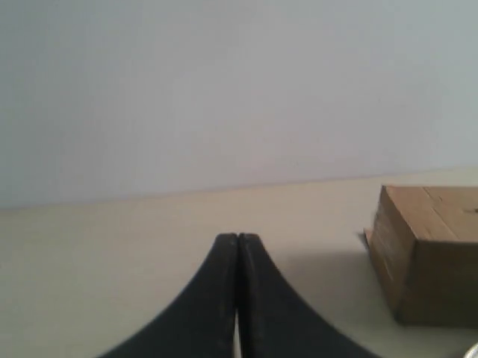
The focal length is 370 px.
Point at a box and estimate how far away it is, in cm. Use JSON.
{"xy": [429, 254], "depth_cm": 34.9}
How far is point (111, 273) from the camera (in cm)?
49.3
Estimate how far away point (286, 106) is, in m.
0.682
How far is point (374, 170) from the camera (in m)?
0.758
